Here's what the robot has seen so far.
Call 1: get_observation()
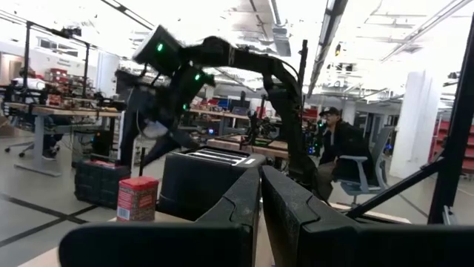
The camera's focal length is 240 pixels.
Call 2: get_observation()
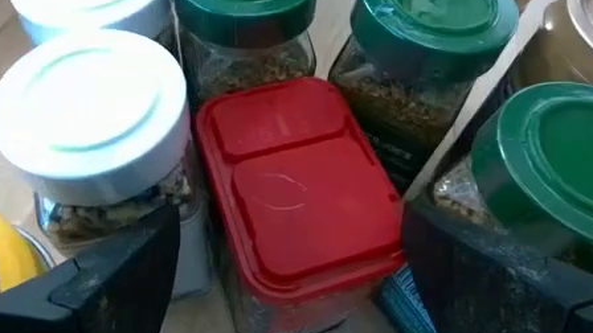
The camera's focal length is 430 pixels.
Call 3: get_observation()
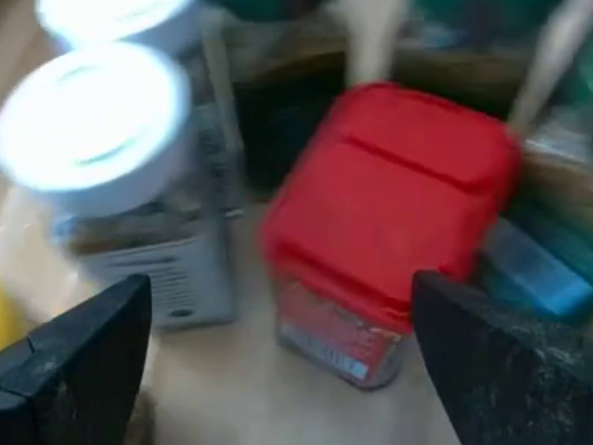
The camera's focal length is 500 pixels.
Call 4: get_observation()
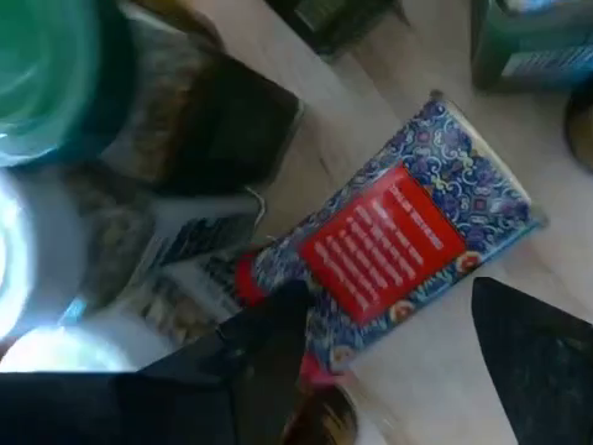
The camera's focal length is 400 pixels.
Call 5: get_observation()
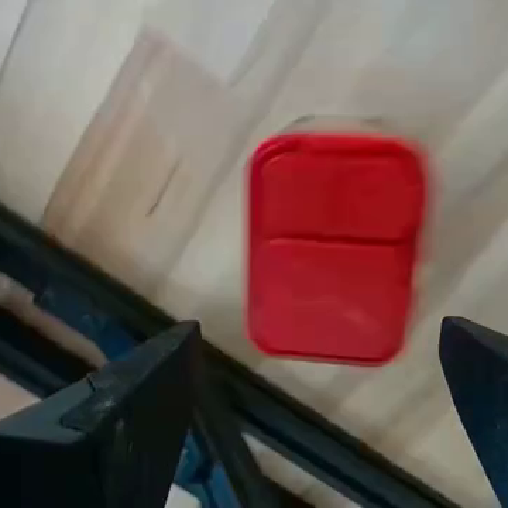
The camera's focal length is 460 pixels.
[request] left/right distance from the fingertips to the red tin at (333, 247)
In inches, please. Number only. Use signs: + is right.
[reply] 0.3
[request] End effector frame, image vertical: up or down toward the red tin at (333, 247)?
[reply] up
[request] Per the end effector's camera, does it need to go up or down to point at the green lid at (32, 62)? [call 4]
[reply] up
